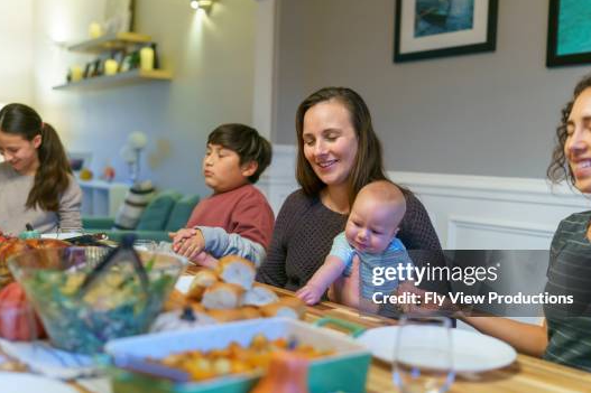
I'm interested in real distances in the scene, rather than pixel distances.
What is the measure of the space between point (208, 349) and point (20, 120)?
7.56ft

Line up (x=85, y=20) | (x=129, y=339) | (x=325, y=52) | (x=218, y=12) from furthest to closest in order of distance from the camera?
(x=85, y=20) → (x=218, y=12) → (x=325, y=52) → (x=129, y=339)

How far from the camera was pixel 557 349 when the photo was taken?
1.30 metres

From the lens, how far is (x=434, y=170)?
3.18m

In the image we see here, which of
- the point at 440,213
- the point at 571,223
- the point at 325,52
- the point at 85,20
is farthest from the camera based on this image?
the point at 85,20

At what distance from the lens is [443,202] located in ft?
10.2

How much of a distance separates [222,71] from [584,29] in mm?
2754

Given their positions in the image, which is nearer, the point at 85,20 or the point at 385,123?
the point at 385,123

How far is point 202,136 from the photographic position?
5.00 metres

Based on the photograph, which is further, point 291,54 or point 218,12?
point 218,12

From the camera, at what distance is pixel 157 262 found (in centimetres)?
104

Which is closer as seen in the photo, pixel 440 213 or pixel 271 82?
pixel 440 213

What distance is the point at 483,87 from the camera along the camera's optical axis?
2.94 m

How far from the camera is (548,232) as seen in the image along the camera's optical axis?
2.66 metres

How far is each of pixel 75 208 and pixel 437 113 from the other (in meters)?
1.73

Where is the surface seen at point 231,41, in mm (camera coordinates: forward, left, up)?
(4640, 445, 1076)

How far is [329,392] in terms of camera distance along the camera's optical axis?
2.54 feet

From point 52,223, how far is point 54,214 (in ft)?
0.14

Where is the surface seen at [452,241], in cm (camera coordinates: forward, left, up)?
(304, -72, -21)

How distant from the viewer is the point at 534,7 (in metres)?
2.73

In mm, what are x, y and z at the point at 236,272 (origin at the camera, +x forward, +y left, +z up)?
(1187, 106, -136)

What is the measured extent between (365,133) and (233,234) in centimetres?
65

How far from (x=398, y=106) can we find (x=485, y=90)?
51 cm
